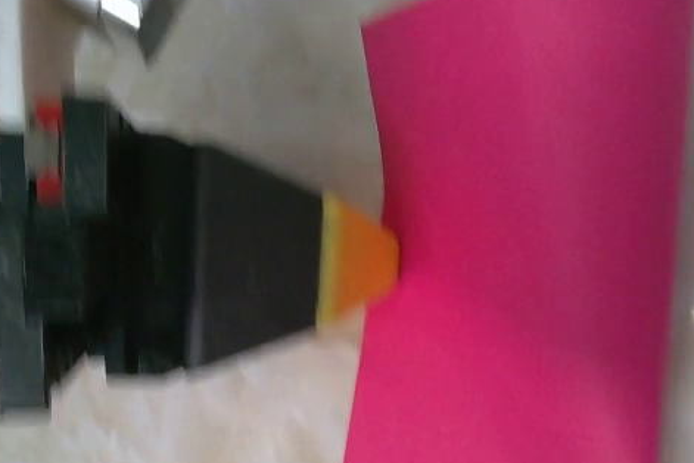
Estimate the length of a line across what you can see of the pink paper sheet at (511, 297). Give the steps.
True size ≈ 7.1 cm
Edges: (398, 288), (668, 310)
Apparent size = √((668 − 398)² + (310 − 288)²) = 271 px
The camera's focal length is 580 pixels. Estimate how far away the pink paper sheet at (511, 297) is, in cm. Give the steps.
Distance from the camera = focal length × true size / apparent size = 580 × 7.1 / 271 = 15.2 cm
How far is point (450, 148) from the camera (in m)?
0.166
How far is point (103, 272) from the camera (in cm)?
11.5
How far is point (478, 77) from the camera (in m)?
0.159
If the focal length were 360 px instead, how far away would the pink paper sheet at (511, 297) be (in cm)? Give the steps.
Distance from the camera = focal length × true size / apparent size = 360 × 7.1 / 271 = 9.4 cm
